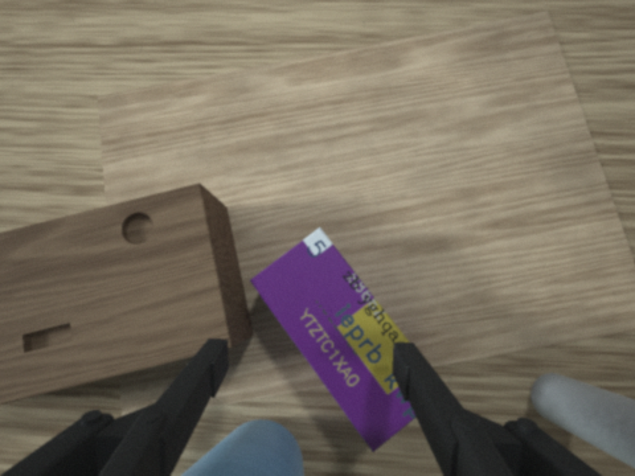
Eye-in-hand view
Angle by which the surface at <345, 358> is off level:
0 deg
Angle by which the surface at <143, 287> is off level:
0 deg
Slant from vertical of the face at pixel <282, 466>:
7 deg
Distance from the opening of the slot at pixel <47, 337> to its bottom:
0.005 m
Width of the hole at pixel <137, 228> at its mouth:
0.017 m
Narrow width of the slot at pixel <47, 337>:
0.009 m
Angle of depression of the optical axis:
80 deg
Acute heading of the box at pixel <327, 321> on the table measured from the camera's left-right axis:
53 deg
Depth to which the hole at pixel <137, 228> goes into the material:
0.005 m
